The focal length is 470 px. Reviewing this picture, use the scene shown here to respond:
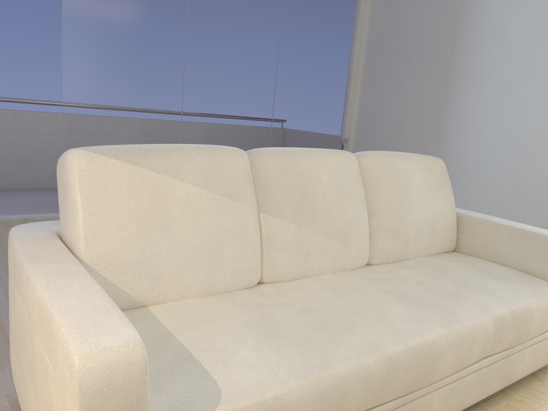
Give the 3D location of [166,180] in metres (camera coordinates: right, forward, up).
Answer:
(-0.34, 1.50, 0.08)

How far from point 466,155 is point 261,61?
2.12 metres

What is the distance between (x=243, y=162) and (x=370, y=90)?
387 centimetres

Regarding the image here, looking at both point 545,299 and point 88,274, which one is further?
point 545,299

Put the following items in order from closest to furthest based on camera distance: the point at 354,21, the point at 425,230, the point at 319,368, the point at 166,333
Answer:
the point at 319,368
the point at 166,333
the point at 425,230
the point at 354,21

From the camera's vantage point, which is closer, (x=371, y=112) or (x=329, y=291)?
(x=329, y=291)

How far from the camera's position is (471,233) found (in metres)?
2.40

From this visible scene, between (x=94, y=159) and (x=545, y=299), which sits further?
(x=545, y=299)

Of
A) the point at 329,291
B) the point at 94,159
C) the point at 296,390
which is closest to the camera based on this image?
the point at 296,390

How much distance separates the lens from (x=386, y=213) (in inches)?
82.5

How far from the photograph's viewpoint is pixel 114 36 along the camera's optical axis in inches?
146

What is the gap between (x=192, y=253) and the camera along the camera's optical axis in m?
1.51

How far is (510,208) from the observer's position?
13.3 feet

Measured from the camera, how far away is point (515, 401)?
1804mm

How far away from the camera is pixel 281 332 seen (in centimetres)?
135

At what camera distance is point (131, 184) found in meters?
1.43

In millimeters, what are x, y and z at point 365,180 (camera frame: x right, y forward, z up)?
(402, 2092, 112)

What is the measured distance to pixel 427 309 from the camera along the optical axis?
63.8 inches

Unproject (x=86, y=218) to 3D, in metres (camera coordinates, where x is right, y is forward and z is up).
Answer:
(-0.53, 1.34, -0.04)

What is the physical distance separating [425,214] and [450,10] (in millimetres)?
2999

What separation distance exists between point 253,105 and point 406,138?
1605 millimetres

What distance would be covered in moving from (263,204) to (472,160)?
3.19 meters

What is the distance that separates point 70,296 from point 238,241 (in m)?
0.69
